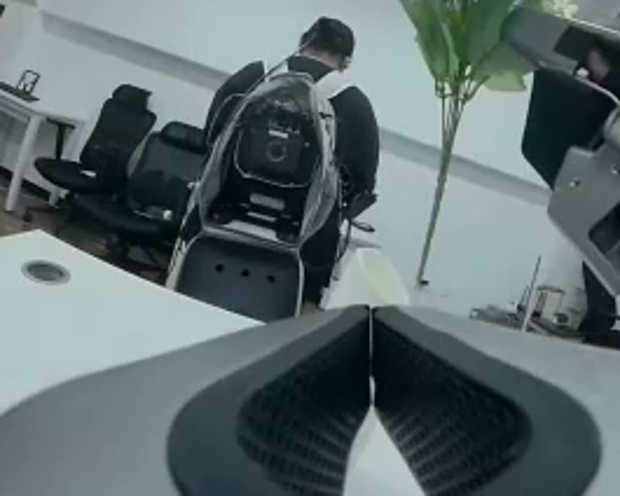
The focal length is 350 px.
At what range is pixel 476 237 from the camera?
2689 mm

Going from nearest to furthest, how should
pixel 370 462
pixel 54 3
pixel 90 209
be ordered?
pixel 370 462, pixel 90 209, pixel 54 3

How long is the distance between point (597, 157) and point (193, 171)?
2334mm

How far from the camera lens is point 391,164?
2.577 metres

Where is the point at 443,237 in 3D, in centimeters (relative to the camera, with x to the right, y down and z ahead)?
(104.1, -5.2, 269.7)

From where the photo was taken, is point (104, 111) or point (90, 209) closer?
point (90, 209)

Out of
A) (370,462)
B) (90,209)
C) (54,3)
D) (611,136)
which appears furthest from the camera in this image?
(54,3)

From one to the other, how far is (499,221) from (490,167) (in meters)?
0.463

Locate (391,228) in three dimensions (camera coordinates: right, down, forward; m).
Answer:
(0.622, -0.139, 2.692)

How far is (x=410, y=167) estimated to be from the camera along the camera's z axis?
101.35 inches

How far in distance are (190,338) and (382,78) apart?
95.95 inches

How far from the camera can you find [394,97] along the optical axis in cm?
241.2

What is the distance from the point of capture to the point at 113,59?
245.3 centimetres

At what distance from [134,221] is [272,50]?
153.3 cm

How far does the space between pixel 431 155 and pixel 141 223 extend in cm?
204.2

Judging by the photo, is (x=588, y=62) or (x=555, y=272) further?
(x=555, y=272)

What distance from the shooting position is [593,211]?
0.123 metres

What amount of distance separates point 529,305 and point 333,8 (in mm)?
2692

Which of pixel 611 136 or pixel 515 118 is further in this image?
pixel 515 118

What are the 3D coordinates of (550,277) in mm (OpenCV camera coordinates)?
(2078, 367, 2755)

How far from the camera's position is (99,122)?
2476 mm

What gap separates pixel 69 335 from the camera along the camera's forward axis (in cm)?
37.5

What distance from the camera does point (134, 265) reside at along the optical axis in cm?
228.2
